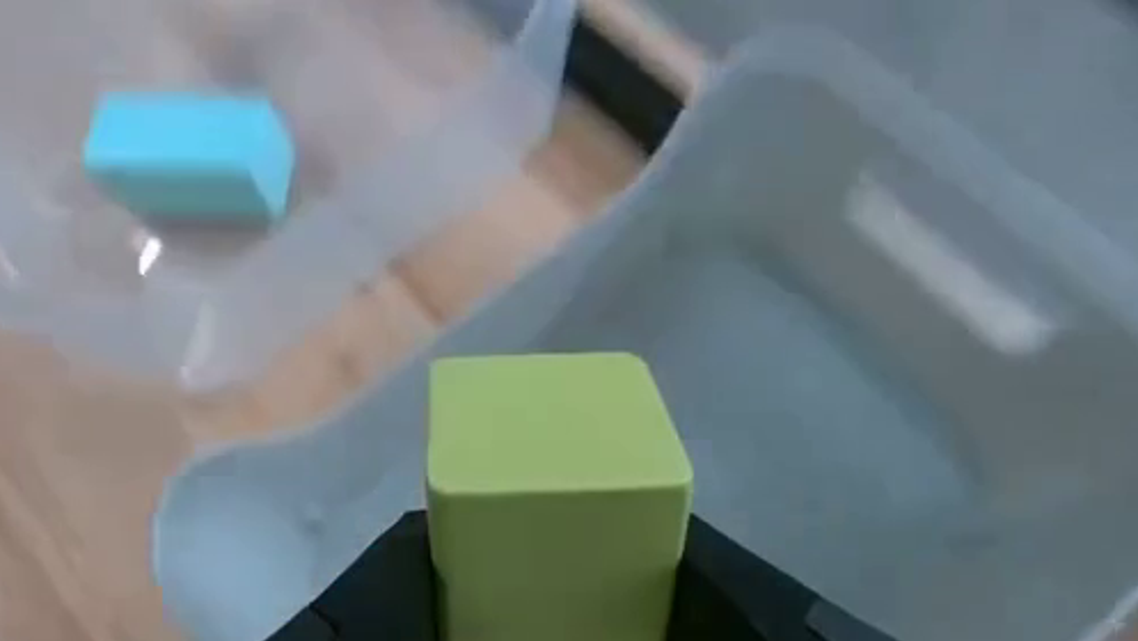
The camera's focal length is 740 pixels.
Does the light blue block located at (x=188, y=152) measure less than 0.02 metres from side to side? Reply YES or NO.
NO.
The light blue block located at (x=188, y=152) — real length, in metres?
0.069
Estimate depth: the lime green block located at (x=559, y=465). I need it in metres.
0.083
depth from camera for the light blue block located at (x=188, y=152)
I need it in metres.
0.244
